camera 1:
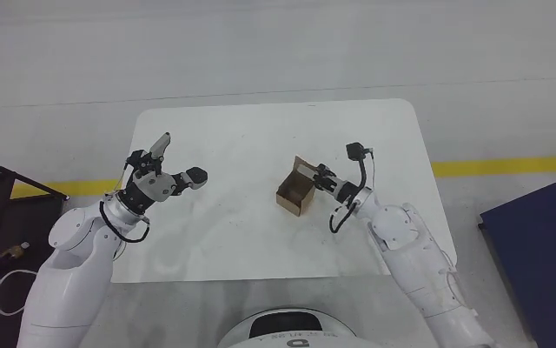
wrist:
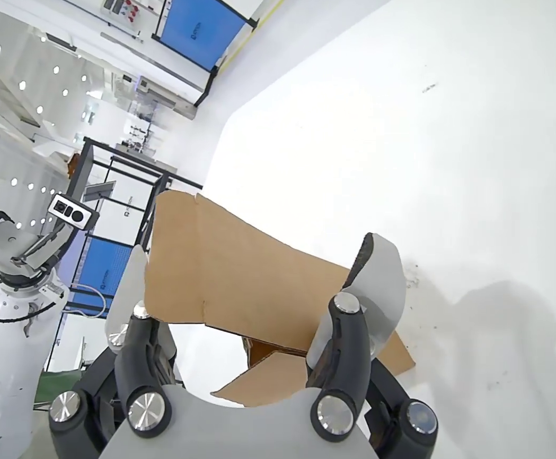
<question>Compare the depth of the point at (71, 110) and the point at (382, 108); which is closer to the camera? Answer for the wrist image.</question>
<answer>The point at (382, 108)</answer>
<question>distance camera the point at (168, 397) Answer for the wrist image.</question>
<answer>2.3 in</answer>
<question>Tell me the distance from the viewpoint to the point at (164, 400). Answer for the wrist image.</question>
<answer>2.2 in</answer>
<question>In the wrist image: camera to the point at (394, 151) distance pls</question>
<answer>9.5 in</answer>
